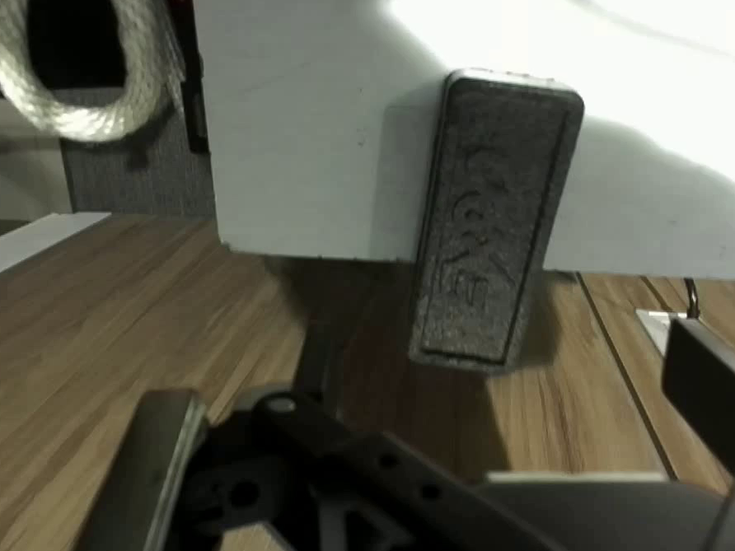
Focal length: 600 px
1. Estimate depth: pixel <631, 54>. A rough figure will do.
It's 23 cm away.
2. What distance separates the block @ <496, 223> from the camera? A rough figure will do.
25 cm or so.
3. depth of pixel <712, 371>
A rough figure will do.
The camera is 13 cm from pixel <712, 371>.
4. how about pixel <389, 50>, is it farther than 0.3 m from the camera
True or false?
False.
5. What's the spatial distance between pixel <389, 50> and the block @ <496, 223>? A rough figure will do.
Approximately 8 cm.
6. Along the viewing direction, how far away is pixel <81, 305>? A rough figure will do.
I'd say 89 cm.
